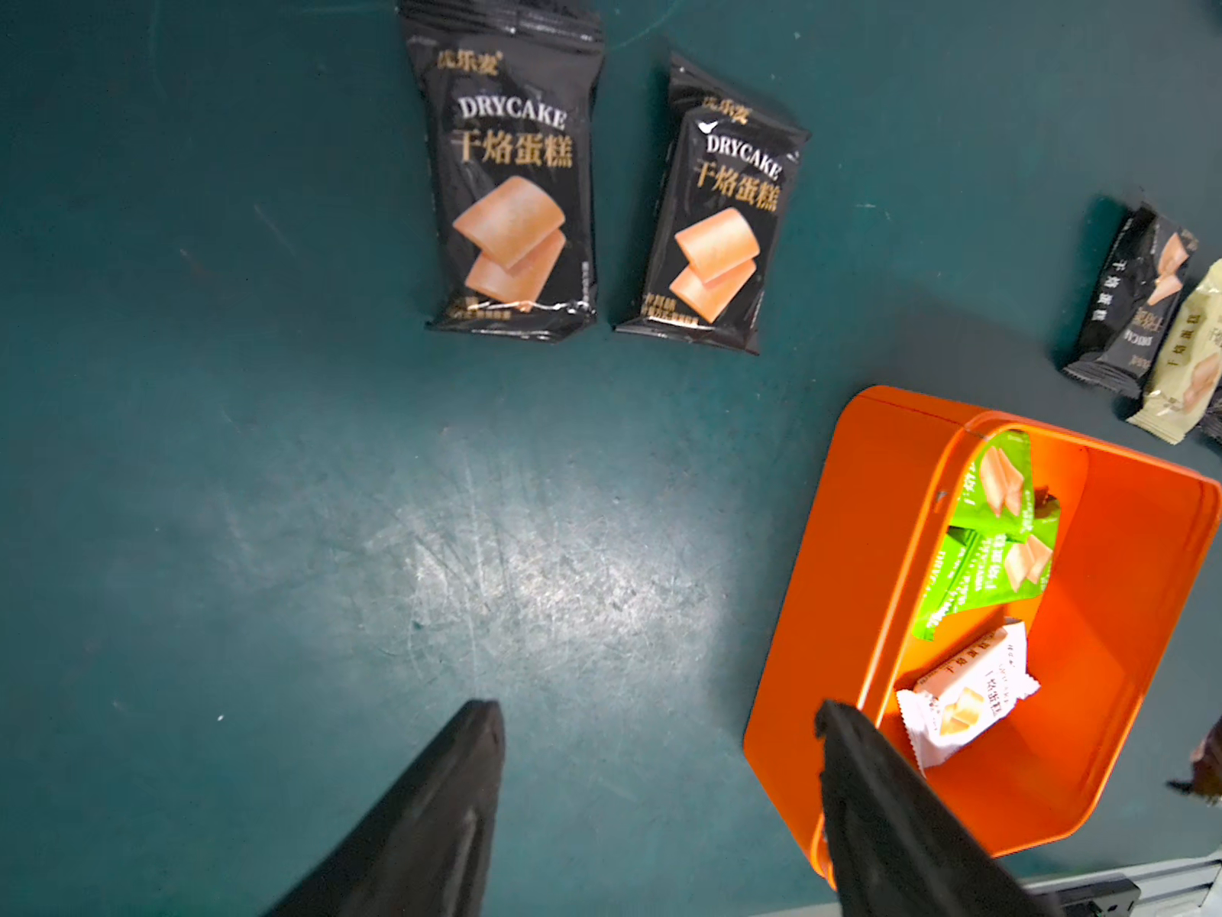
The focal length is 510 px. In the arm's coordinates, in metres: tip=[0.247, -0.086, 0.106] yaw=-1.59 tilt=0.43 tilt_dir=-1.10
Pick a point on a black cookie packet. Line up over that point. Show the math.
Black cookie packet: pixel (1139, 284)
Going straight down, the gripper lands at: (560, 529)
Offset right in the picture ≈ 0.273 m
Offset up in the picture ≈ 0.077 m
Picture right, in the arm's axes = (cos(yaw), sin(yaw)) = (cos(-1.59), sin(-1.59)) = (-0.019, -1.000)
Picture up, in the arm's axes = (-sin(yaw), cos(yaw)) = (1.000, -0.019)
Move = offset right * picture right + offset up * picture up = 0.273 * (-0.019, -1.000) + 0.077 * (1.000, -0.019) = (0.072, -0.274) m
New position = tip + move = (0.247, -0.086) + (0.072, -0.274) = (0.319, -0.360) m
Distance to move = sqrt(0.072^2 + (-0.274)^2) = 0.283 m
Lined up already (within 0.02 m)? 0.283 >= 0.02, so no
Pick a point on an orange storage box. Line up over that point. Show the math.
Orange storage box: pixel (1023, 785)
Going straight down, the gripper lands at: (560, 529)
Offset right in the picture ≈ 0.233 m
Offset up in the picture ≈ -0.166 m
Picture right, in the arm's axes = (cos(yaw), sin(yaw)) = (cos(-1.59), sin(-1.59)) = (-0.019, -1.000)
Picture up, in the arm's axes = (-sin(yaw), cos(yaw)) = (1.000, -0.019)
Move = offset right * picture right + offset up * picture up = 0.233 * (-0.019, -1.000) + (-0.166) * (1.000, -0.019) = (-0.170, -0.230) m
New position = tip + move = (0.247, -0.086) + (-0.170, -0.230) = (0.077, -0.316) m
Distance to move = sqrt((-0.170)^2 + (-0.230)^2) = 0.286 m
Lined up already (within 0.02 m)? 0.286 >= 0.02, so no
